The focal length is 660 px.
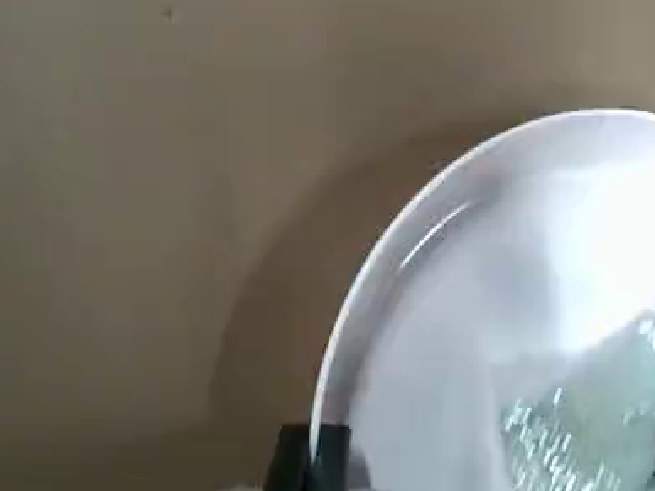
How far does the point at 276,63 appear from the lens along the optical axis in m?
0.174

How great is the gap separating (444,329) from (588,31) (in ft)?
0.353

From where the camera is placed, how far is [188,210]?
0.542 feet

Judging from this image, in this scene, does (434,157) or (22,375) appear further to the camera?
(434,157)

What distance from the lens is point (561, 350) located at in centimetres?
17.7

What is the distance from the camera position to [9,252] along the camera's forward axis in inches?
6.05

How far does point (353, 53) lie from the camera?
0.180 metres

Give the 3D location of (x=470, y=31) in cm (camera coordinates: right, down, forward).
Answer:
(4.2, -6.3, 19.0)

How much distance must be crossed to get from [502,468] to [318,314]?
6.3 centimetres

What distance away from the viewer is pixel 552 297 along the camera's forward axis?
0.579ft

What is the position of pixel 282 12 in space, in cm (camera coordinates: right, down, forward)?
(-1.2, -6.2, 17.5)

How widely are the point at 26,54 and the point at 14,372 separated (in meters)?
0.075

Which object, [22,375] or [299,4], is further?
[299,4]

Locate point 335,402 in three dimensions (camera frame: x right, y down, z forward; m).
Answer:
(0.002, 0.037, 0.155)

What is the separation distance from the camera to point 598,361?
0.180m

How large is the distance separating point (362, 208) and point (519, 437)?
0.075 meters

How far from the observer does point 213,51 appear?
169 mm

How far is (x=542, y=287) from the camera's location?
0.176 meters

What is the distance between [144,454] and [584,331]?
0.120m

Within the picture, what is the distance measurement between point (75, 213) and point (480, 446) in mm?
117
